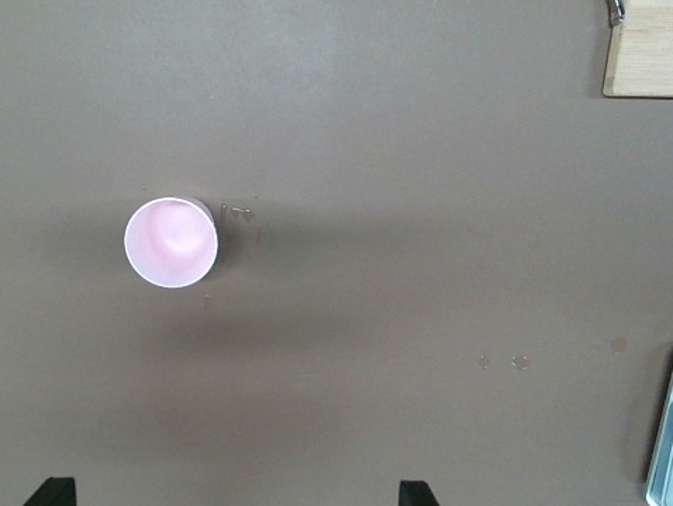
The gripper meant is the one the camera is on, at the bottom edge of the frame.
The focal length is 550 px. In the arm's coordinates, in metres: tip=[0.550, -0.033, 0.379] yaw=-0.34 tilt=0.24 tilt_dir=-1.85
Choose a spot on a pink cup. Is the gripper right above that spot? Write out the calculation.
Pink cup: at (172, 234)
Spot straight below the gripper: (257, 224)
Offset right in the image ~ -0.081 m
Offset up in the image ~ -0.005 m
Image right, in the arm's axes = (cos(yaw), sin(yaw)) = (cos(-0.34), sin(-0.34)) = (0.943, -0.333)
Image up, in the arm's axes = (-sin(yaw), cos(yaw)) = (0.333, 0.943)
Move = offset right * image right + offset up * image up = -0.081 * (0.943, -0.333) + (-0.005) * (0.333, 0.943) = (-0.078, 0.022) m
Goal = tip + move = (0.550, -0.033) + (-0.078, 0.022) = (0.472, -0.011) m
Length of the move = sqrt((-0.078)**2 + 0.022**2) = 0.081 m
Lined up (within 0.02 m)? 0.081 >= 0.02, so no
